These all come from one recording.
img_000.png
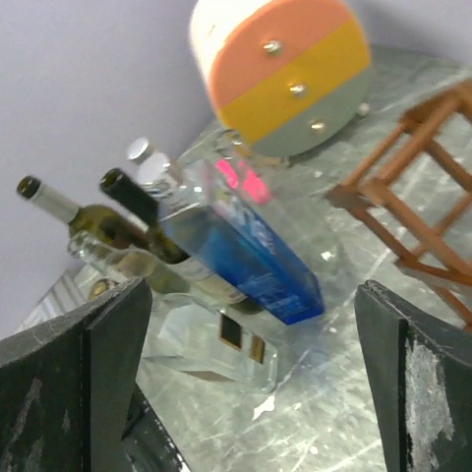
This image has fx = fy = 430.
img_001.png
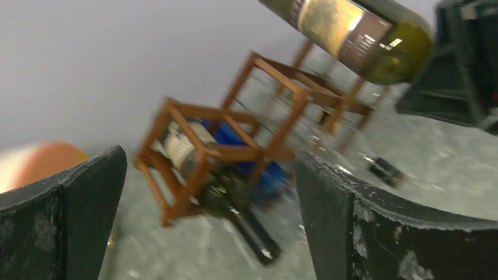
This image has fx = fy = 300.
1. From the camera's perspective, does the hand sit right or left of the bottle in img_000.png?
right
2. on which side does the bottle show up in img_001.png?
right
